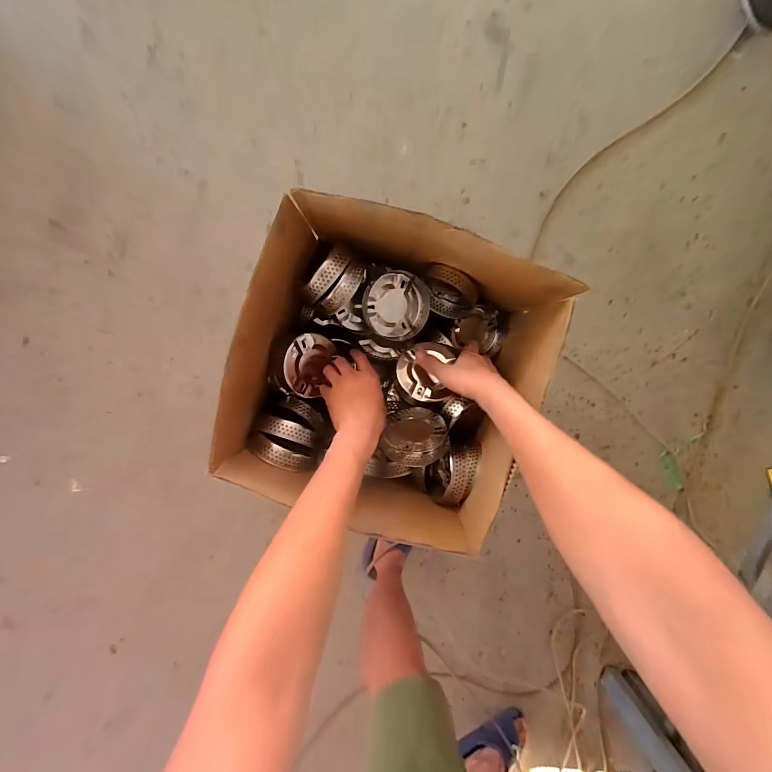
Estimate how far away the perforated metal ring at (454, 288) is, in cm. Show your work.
Edge pixels: (448, 266), (448, 318)
Physical size ~ 8.7 cm
Size in the image = 318 - 266 = 52 px
Focal length ~ 340 px
Depth = focal length * physical size / size in the image = 340 * 8.7 / 52 = 56.9 cm
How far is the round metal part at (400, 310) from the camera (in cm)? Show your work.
Edge pixels: (396, 270), (396, 341)
Physical size ~ 11.4 cm
Size in the image = 341 - 270 = 71 px
Depth = focal length * physical size / size in the image = 340 * 11.4 / 71 = 54.6 cm
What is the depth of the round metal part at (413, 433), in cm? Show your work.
Edge pixels: (380, 438), (448, 438)
Physical size ~ 11.0 cm
Size in the image = 448 - 380 = 68 px
Depth = focal length * physical size / size in the image = 340 * 11.0 / 68 = 55.0 cm
